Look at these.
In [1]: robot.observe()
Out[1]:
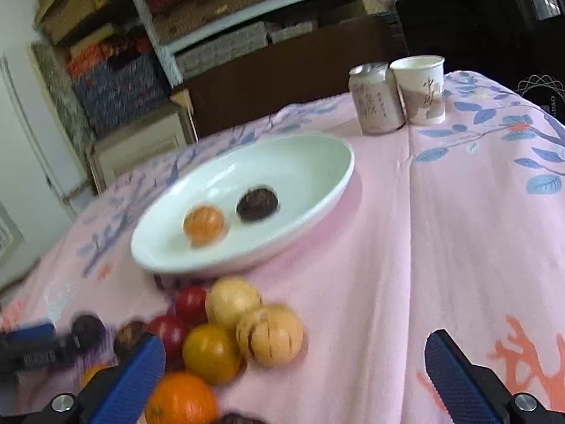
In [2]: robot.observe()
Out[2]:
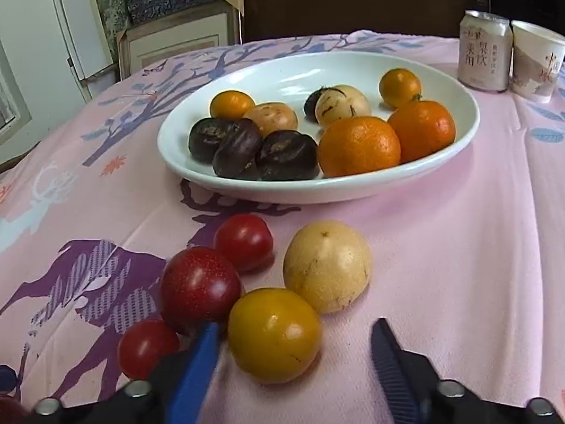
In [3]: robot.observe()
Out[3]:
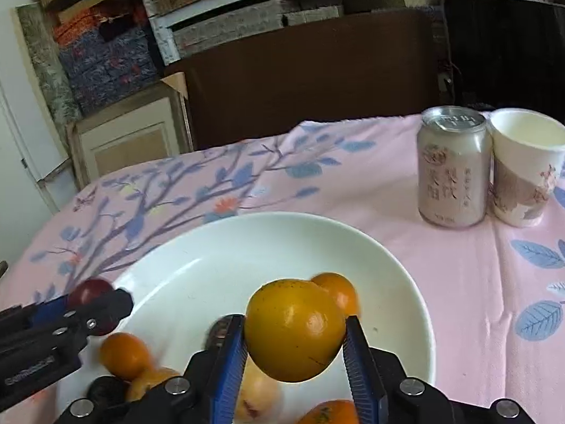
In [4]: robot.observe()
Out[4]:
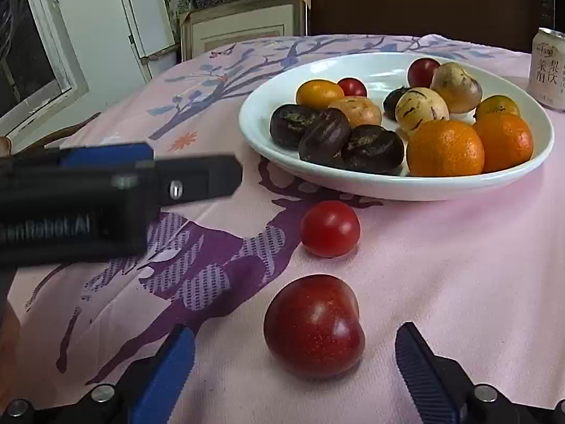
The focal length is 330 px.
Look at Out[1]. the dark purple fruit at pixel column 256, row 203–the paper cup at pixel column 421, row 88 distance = 25.2 centimetres
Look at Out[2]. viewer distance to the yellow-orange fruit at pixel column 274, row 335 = 11.2 centimetres
